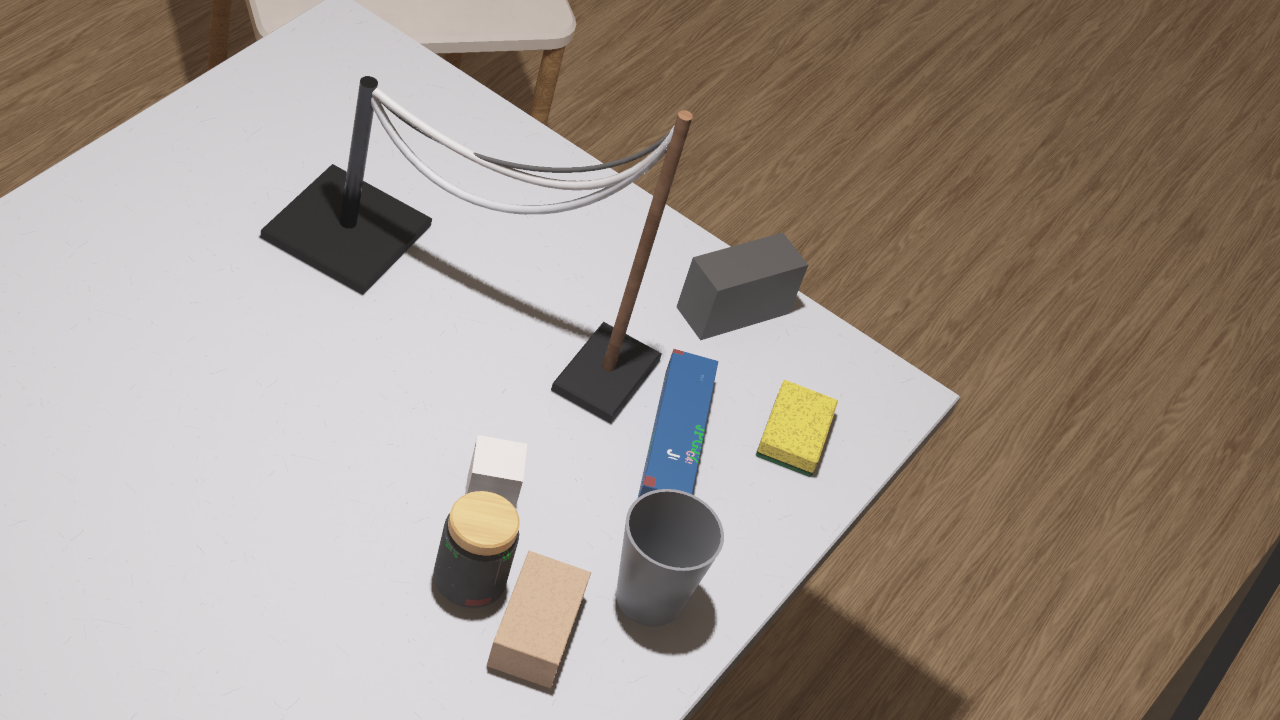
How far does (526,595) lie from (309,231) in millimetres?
494

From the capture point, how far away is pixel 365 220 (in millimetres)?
2047

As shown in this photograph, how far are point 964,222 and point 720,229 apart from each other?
43.9cm

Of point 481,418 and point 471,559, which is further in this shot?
point 481,418

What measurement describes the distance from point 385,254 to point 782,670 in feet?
3.049

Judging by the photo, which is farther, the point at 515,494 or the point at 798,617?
the point at 798,617

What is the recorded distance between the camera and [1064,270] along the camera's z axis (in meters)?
3.307

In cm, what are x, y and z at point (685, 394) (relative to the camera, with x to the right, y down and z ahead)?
(4.5, 3.4, 195.1)

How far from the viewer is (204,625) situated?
5.590ft

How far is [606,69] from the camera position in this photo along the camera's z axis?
11.154 feet

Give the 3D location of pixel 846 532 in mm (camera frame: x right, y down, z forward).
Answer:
(202, 169, 1944)

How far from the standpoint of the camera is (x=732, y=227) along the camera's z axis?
3203 millimetres

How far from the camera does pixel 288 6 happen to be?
8.587 ft

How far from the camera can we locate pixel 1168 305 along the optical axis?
10.841ft

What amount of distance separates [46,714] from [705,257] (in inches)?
31.24

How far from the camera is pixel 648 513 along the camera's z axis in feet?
5.855
